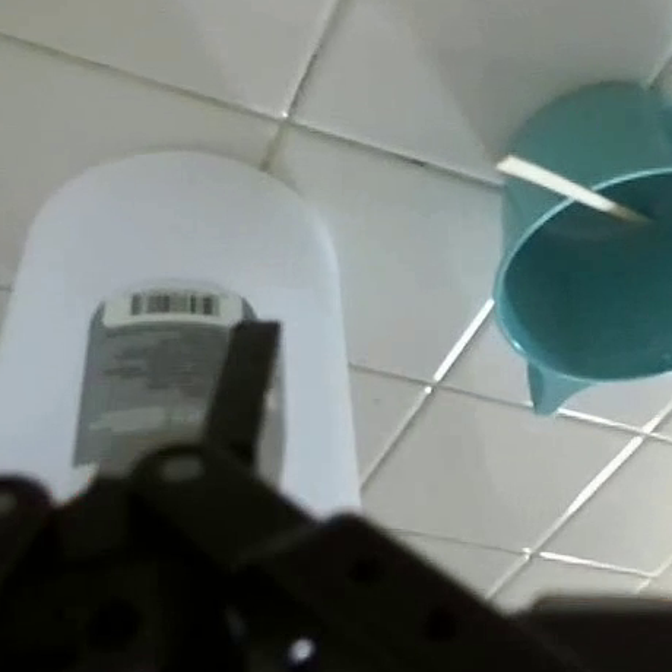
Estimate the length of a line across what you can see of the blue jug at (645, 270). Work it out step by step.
Real size ~ 10.2 cm
Edges: (625, 81), (657, 376)
Apparent size = sqrt((657 - 625)**2 + (376 - 81)**2) = 297 px
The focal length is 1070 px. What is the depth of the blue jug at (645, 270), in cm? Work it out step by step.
Distance from the camera = focal length * real size / apparent size = 1070 * 10.2 / 297 = 36.7 cm
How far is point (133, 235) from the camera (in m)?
0.34
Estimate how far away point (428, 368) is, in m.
0.46
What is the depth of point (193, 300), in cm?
31.4
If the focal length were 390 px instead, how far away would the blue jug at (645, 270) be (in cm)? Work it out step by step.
Distance from the camera = focal length * real size / apparent size = 390 * 10.2 / 297 = 13.4 cm
